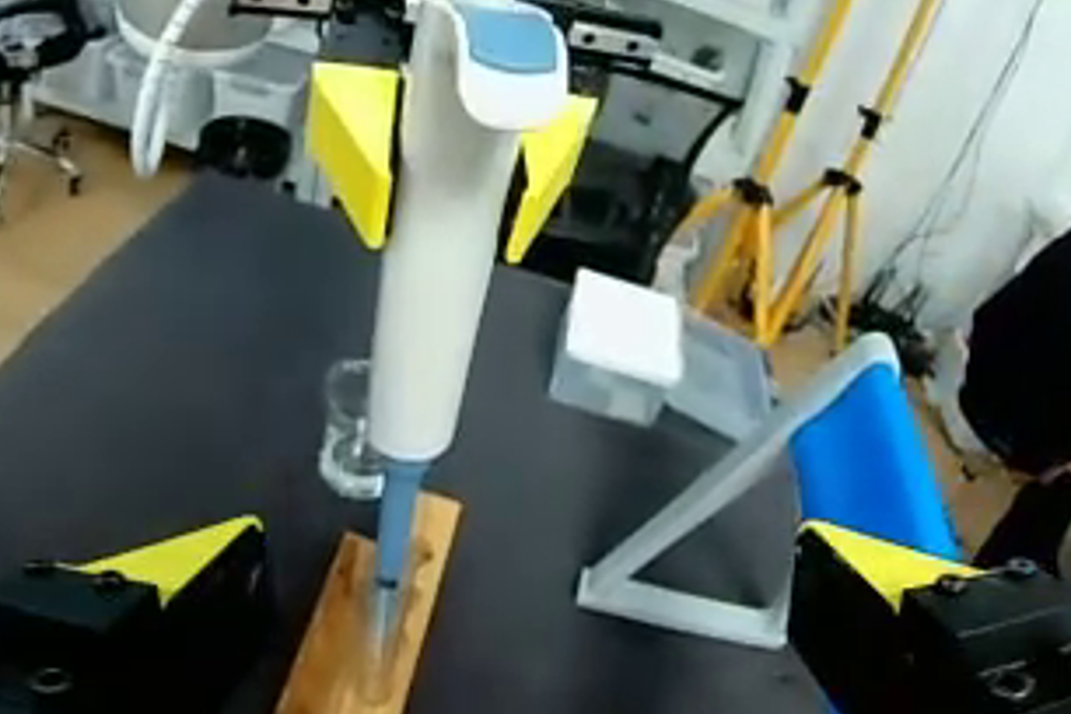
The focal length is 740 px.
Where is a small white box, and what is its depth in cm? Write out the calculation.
Position in the image: (617, 365)
Edges: (564, 335), (680, 364)
Apparent size = √((680 - 564)² + (364 - 335)²) = 120 px
Actual size ≈ 10.7 cm
Depth = focal length · actual size / apparent size = 740 · 10.7 / 120 = 66.0 cm
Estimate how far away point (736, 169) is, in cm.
200.1
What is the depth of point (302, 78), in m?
2.080
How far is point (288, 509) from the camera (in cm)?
48.4
